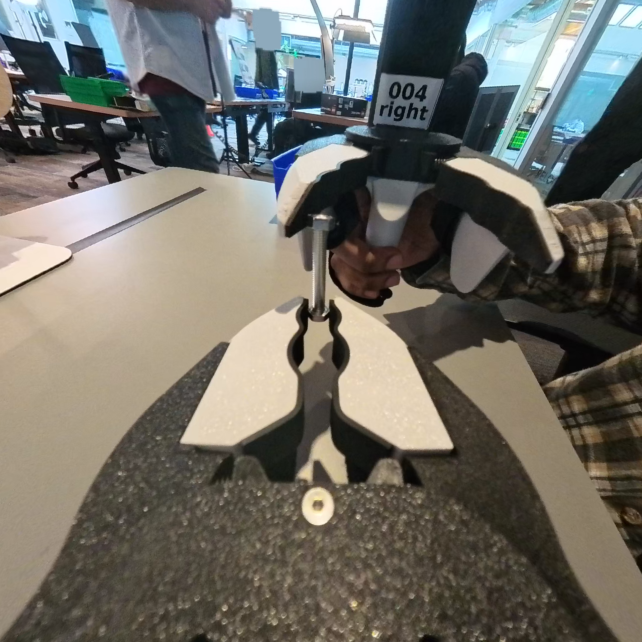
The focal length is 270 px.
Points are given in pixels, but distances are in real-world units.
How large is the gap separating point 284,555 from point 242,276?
1.150 ft

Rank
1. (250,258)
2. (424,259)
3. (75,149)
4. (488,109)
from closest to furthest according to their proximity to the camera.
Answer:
1. (424,259)
2. (250,258)
3. (488,109)
4. (75,149)

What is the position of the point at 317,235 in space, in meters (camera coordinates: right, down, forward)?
(-0.001, -0.033, 0.106)

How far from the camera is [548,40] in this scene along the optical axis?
3320mm

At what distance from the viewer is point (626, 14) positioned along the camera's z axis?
2567mm

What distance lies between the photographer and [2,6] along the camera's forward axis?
3.574 metres

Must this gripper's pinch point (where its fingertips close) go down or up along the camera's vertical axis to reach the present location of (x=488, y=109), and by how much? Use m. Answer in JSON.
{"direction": "up", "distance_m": 1.068}

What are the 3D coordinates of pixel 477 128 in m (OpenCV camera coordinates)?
(0.830, -1.019, 1.427)

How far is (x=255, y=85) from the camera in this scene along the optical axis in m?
4.101

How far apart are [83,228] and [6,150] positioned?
464.6 cm

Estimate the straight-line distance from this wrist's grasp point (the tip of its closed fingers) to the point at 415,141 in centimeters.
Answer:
10.9

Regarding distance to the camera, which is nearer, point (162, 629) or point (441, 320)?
point (162, 629)

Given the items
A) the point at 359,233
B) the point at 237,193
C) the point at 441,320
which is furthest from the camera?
the point at 237,193

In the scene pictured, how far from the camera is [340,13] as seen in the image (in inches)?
79.61

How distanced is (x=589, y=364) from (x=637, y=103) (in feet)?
5.947

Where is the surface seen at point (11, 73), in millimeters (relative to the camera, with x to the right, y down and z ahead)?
(-3155, -2524, 2746)

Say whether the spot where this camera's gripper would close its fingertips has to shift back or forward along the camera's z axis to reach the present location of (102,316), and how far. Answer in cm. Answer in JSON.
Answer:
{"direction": "forward", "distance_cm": 13.5}

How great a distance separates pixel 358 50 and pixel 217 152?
9.909ft

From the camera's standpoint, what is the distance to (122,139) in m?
2.383

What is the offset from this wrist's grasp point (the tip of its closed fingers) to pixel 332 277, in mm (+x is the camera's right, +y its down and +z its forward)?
(11, -28, 89)

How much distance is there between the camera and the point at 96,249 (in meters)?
0.377

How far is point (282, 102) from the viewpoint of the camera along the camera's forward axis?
152.01 inches

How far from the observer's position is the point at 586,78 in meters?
2.892

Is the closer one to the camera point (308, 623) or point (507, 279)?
point (308, 623)

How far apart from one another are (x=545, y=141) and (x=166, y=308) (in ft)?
15.231

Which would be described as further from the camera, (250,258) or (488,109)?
(488,109)

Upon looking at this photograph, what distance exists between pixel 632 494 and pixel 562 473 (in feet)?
0.268
